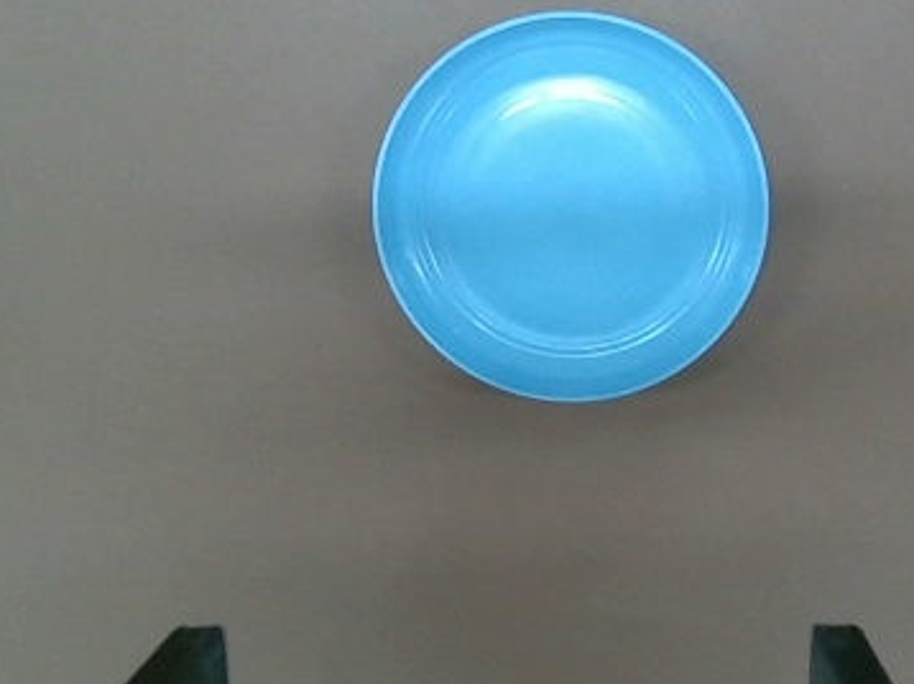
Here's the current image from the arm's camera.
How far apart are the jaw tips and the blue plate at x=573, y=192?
roughly 36.3 centimetres

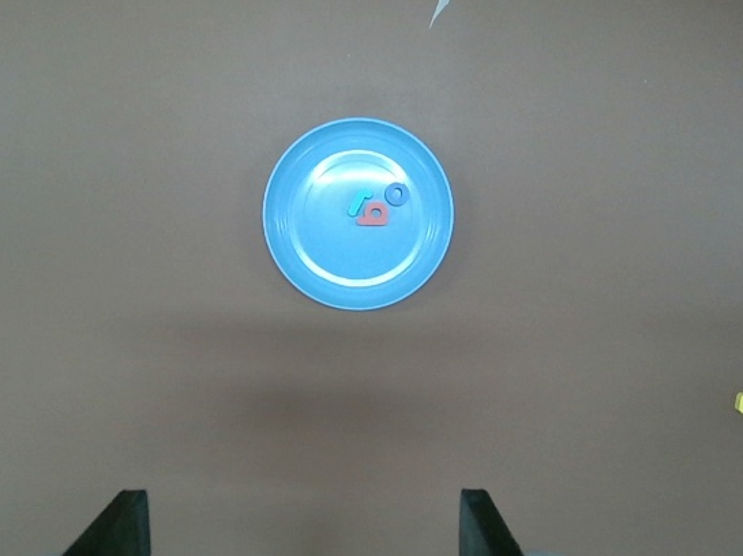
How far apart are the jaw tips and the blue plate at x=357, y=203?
roughly 43.4 centimetres

